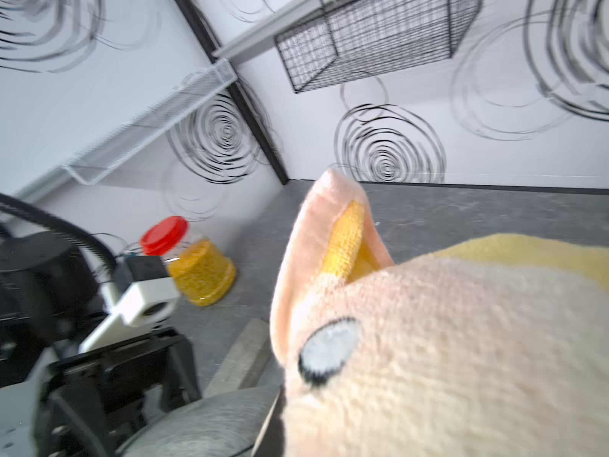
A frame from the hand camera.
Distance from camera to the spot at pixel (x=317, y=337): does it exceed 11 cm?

No.

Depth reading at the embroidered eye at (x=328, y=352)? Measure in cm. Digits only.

6.0

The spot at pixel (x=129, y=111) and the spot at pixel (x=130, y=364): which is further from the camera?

spot at pixel (x=129, y=111)

